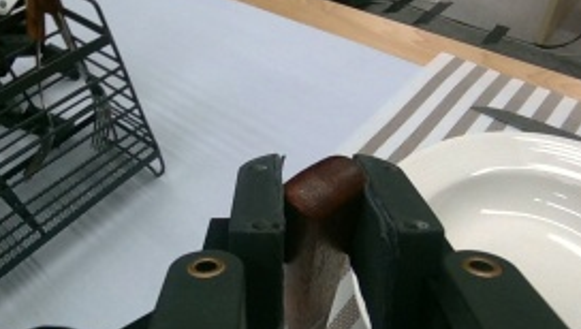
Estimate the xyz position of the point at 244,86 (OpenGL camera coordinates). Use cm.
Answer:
(-4.4, 7.3, -43.8)

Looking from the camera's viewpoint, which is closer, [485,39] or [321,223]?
[321,223]

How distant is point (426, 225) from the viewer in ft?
0.245

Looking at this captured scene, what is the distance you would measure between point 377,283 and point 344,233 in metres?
0.016

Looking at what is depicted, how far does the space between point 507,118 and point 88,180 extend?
0.341 m

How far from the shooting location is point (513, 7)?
181.1cm

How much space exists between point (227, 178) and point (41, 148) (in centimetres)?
14.3

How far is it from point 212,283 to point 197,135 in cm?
33.9

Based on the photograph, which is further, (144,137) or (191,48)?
(191,48)

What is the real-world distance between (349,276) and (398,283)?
22.3cm

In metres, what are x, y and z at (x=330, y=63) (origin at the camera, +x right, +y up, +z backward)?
(0.038, 0.099, -0.455)

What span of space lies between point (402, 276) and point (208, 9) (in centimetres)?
52.6

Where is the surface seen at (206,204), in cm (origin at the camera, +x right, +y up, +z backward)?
(-6.3, -2.9, -34.2)

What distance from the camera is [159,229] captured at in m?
0.328

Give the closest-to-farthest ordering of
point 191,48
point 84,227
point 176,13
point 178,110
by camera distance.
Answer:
point 84,227
point 178,110
point 191,48
point 176,13

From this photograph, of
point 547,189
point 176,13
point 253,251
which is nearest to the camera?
point 253,251

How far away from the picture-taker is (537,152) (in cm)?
30.9

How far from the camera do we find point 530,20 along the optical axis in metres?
1.739

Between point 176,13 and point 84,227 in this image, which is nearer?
point 84,227

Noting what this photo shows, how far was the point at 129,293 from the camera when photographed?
0.295m

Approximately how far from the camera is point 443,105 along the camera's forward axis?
0.400 m

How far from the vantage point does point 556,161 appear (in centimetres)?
30.4

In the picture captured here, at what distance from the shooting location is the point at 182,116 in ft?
1.359
